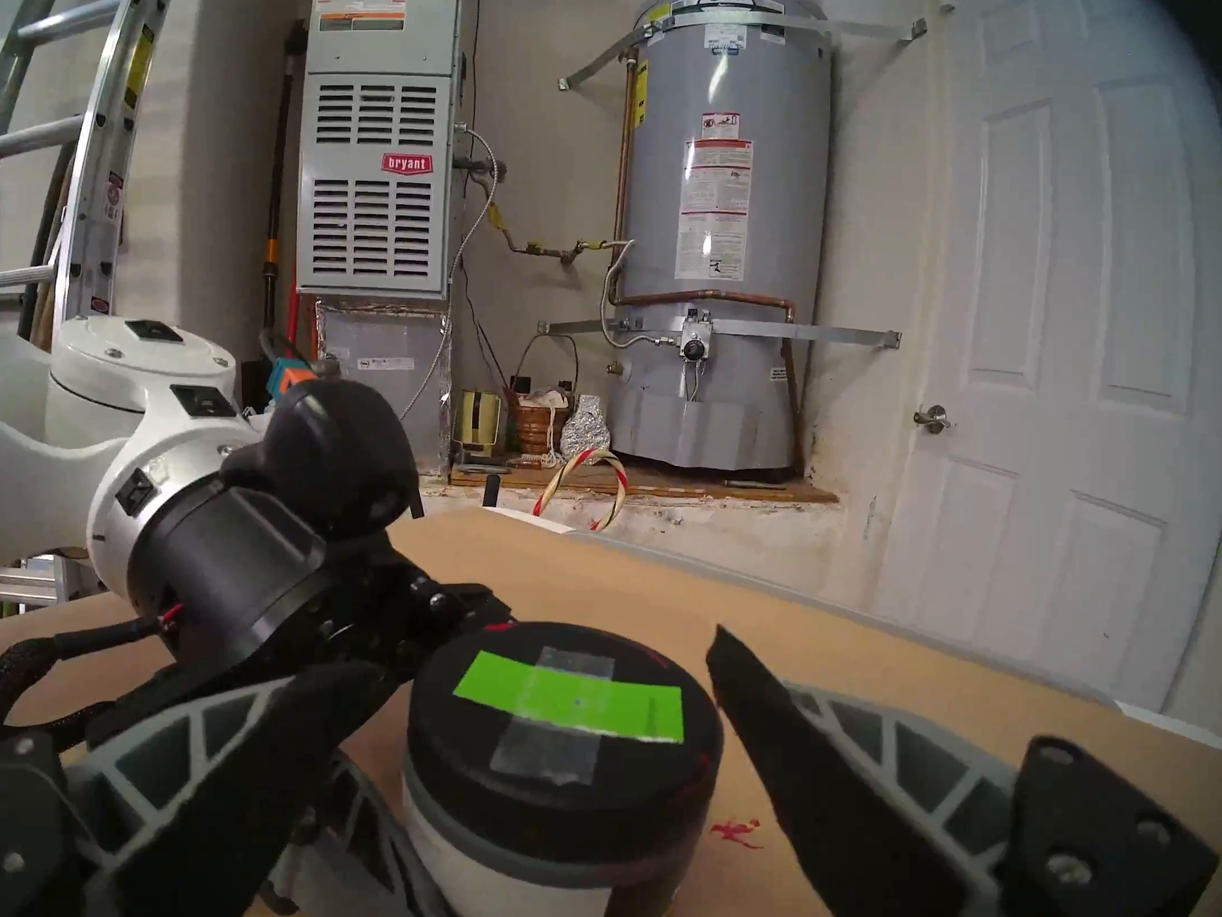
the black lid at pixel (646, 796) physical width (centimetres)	6.0
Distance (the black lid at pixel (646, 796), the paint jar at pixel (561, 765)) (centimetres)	1.6
